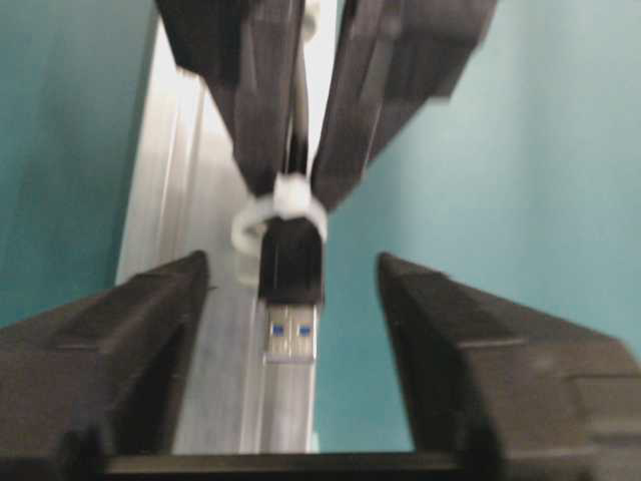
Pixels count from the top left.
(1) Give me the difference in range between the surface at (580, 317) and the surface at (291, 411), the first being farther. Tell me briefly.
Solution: Around 3.9 centimetres, I think.
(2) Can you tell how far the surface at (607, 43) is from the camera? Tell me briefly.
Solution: Depth: 25.8 centimetres.
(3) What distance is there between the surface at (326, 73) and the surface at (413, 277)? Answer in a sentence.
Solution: I'd say 11.5 centimetres.
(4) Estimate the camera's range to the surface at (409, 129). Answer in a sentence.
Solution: The depth is 23.7 centimetres.
